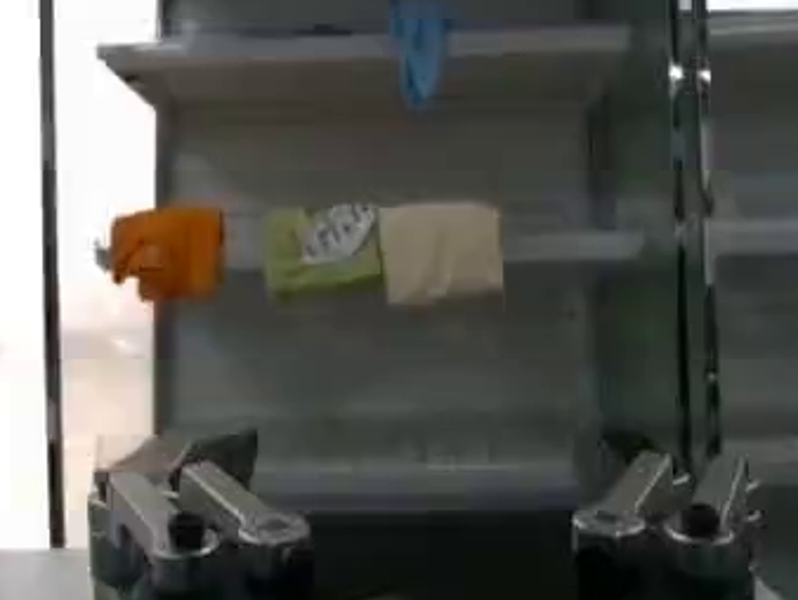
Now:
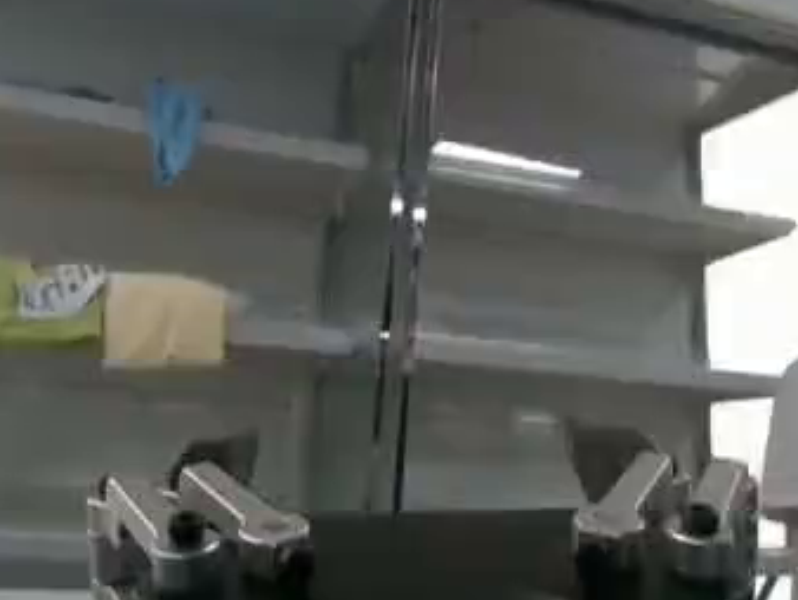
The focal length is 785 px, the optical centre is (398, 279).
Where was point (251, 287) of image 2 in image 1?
[522, 198]
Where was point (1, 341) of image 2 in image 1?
[291, 290]
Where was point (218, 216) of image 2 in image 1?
[472, 129]
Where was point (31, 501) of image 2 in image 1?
[343, 433]
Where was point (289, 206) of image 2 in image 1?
[545, 105]
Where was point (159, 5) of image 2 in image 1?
out of view
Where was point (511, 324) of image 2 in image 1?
out of view
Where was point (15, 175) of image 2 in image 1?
[275, 125]
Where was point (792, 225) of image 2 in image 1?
out of view
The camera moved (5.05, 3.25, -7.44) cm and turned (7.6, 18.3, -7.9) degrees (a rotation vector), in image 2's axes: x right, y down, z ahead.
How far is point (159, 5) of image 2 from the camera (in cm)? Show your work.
Same point in image 1: out of view, so can't triangulate
Depth ~ 169.0 cm
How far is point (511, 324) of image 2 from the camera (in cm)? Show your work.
Same point in image 1: out of view, so can't triangulate
Depth ~ 186.7 cm
